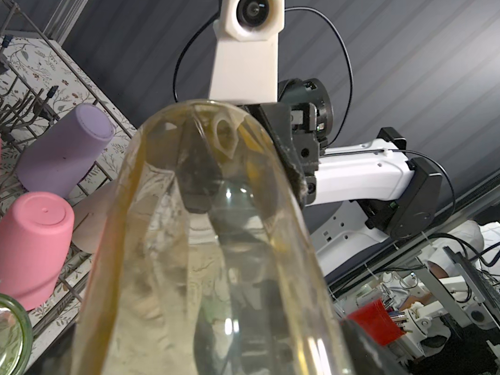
(1) Would a 0.1 m advance of the TCP along its approach vector fall short of the pink cup @ (24, 257)?
[A] No
[B] Yes
Solution: B
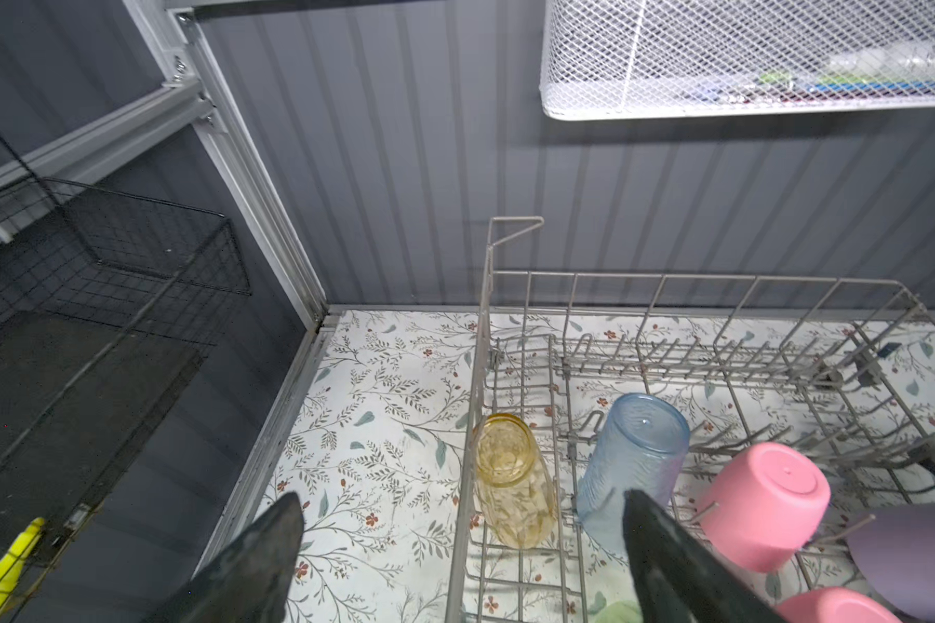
(2) Would a 0.08 m advance of the TCP along its approach vector fall short of the pink cup @ (768, 489)?
[A] Yes
[B] No
Solution: A
